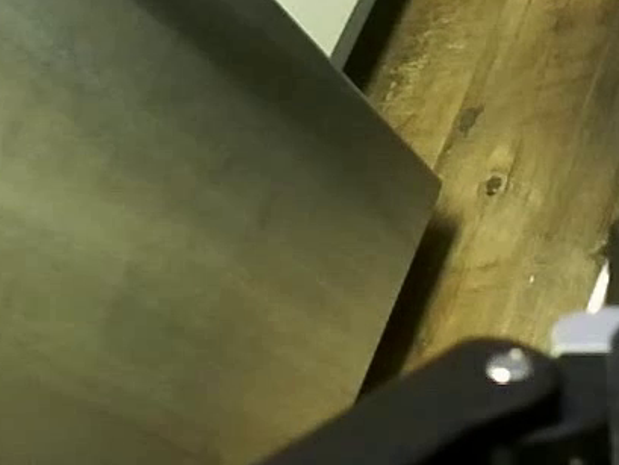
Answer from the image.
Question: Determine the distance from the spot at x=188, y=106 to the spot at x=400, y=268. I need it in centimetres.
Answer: 33.7 centimetres.

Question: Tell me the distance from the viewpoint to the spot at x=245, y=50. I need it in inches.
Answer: 35.3 inches.

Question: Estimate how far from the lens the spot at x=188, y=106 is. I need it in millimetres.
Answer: 859 millimetres.

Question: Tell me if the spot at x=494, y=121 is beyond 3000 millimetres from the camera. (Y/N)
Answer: N.

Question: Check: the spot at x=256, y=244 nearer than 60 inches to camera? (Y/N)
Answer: Y.

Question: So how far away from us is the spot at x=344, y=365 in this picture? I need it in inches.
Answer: 41.9 inches.

